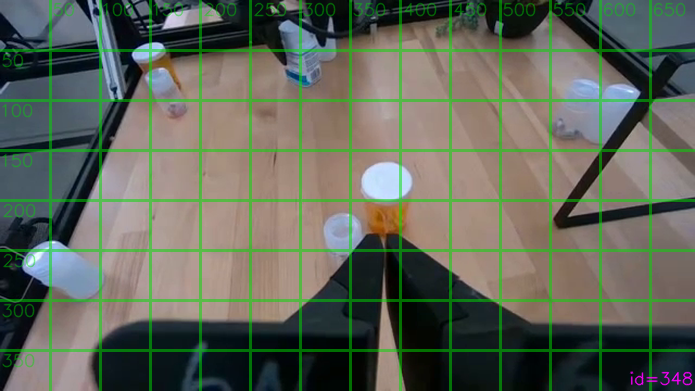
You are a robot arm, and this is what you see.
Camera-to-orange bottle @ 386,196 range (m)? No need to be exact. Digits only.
0.30
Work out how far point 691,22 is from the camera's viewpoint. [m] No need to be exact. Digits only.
2.09
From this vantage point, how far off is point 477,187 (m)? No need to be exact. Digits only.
0.38
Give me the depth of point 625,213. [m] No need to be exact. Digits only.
0.34
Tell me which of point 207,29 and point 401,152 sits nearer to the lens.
point 401,152
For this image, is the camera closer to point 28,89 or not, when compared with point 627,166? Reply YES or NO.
NO
